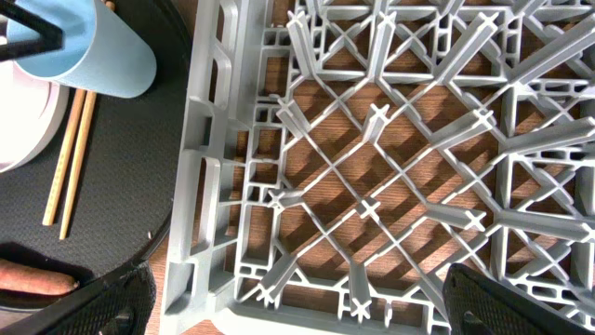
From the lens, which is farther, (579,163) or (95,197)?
(95,197)

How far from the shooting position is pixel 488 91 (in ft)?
0.782

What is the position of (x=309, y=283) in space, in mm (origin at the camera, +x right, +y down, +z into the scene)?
(11, 93, 241)

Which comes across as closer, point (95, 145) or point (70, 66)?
point (70, 66)

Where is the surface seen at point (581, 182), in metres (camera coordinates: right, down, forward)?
(0.213, 0.012, 0.222)

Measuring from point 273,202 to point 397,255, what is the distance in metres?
0.113

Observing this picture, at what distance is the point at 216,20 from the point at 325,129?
123mm

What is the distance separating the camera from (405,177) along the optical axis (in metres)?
0.232

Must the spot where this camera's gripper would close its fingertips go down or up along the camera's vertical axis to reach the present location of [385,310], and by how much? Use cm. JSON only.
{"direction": "down", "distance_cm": 7.6}

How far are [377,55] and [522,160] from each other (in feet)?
0.442

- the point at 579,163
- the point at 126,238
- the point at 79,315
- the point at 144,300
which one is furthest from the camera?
the point at 126,238

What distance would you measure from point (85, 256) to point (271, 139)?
0.219 meters

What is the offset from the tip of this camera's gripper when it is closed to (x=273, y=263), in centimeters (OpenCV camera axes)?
(-1.7, 4.5, 15.3)

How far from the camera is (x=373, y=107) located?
0.544 feet

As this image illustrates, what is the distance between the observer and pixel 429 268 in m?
0.243

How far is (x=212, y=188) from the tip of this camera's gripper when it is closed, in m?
0.131

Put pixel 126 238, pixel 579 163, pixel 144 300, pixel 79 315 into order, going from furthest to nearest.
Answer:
pixel 126 238 → pixel 579 163 → pixel 144 300 → pixel 79 315

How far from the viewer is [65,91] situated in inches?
12.08

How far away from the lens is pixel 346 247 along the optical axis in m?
0.255

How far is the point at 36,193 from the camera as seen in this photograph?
0.310 m

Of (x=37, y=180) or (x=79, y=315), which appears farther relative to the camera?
(x=37, y=180)

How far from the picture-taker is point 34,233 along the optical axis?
30.7cm

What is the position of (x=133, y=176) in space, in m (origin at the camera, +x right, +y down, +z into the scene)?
(-0.157, 0.009, 0.293)

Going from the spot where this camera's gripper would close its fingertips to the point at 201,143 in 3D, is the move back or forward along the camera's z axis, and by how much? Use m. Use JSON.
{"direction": "forward", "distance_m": 0.099}

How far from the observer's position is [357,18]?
0.841ft

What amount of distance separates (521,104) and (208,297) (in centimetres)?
27.6

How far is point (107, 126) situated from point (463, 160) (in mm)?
332
